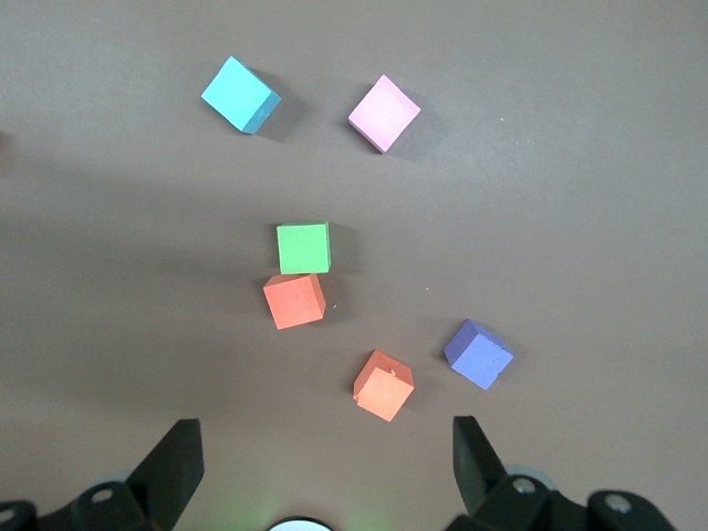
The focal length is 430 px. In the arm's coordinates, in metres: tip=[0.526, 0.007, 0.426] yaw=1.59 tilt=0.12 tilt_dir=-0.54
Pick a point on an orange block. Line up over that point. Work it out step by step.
Orange block: at (384, 386)
Spot straight below the gripper: (365, 243)
Offset right in the image ≈ 0.027 m
Offset up in the image ≈ -0.182 m
Image right, in the arm's axes = (cos(yaw), sin(yaw)) = (cos(1.59), sin(1.59)) = (-0.019, 1.000)
Image up, in the arm's axes = (-sin(yaw), cos(yaw)) = (-1.000, -0.019)
Move = offset right * image right + offset up * image up = 0.027 * (-0.019, 1.000) + (-0.182) * (-1.000, -0.019) = (0.181, 0.030) m
Target = tip + move = (0.526, 0.007) + (0.181, 0.030) = (0.707, 0.037) m
Distance to move = sqrt(0.181^2 + 0.030^2) = 0.183 m
Already lined up (within 0.02 m)? 0.183 >= 0.02, so no
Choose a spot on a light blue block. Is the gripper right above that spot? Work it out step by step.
Light blue block: at (239, 96)
Spot straight below the gripper: (365, 243)
Offset right in the image ≈ -0.141 m
Offset up in the image ≈ 0.181 m
Image right, in the arm's axes = (cos(yaw), sin(yaw)) = (cos(1.59), sin(1.59)) = (-0.019, 1.000)
Image up, in the arm's axes = (-sin(yaw), cos(yaw)) = (-1.000, -0.019)
Move = offset right * image right + offset up * image up = -0.141 * (-0.019, 1.000) + 0.181 * (-1.000, -0.019) = (-0.178, -0.144) m
Target = tip + move = (0.526, 0.007) + (-0.178, -0.144) = (0.348, -0.137) m
Distance to move = sqrt((-0.178)^2 + (-0.144)^2) = 0.229 m
Lined up (within 0.02 m)? 0.229 >= 0.02, so no
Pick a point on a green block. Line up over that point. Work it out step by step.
Green block: at (303, 242)
Spot straight below the gripper: (365, 243)
Offset right in the image ≈ -0.073 m
Offset up in the image ≈ 0.010 m
Image right, in the arm's axes = (cos(yaw), sin(yaw)) = (cos(1.59), sin(1.59)) = (-0.019, 1.000)
Image up, in the arm's axes = (-sin(yaw), cos(yaw)) = (-1.000, -0.019)
Move = offset right * image right + offset up * image up = -0.073 * (-0.019, 1.000) + 0.010 * (-1.000, -0.019) = (-0.009, -0.073) m
Target = tip + move = (0.526, 0.007) + (-0.009, -0.073) = (0.517, -0.066) m
Distance to move = sqrt((-0.009)^2 + (-0.073)^2) = 0.074 m
Already lined up (within 0.02 m)? 0.074 >= 0.02, so no
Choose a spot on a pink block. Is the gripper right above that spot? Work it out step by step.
Pink block: at (384, 113)
Spot straight below the gripper: (365, 243)
Offset right in the image ≈ 0.025 m
Offset up in the image ≈ 0.160 m
Image right, in the arm's axes = (cos(yaw), sin(yaw)) = (cos(1.59), sin(1.59)) = (-0.019, 1.000)
Image up, in the arm's axes = (-sin(yaw), cos(yaw)) = (-1.000, -0.019)
Move = offset right * image right + offset up * image up = 0.025 * (-0.019, 1.000) + 0.160 * (-1.000, -0.019) = (-0.160, 0.022) m
Target = tip + move = (0.526, 0.007) + (-0.160, 0.022) = (0.366, 0.029) m
Distance to move = sqrt((-0.160)^2 + 0.022^2) = 0.162 m
Lined up (within 0.02 m)? 0.162 >= 0.02, so no
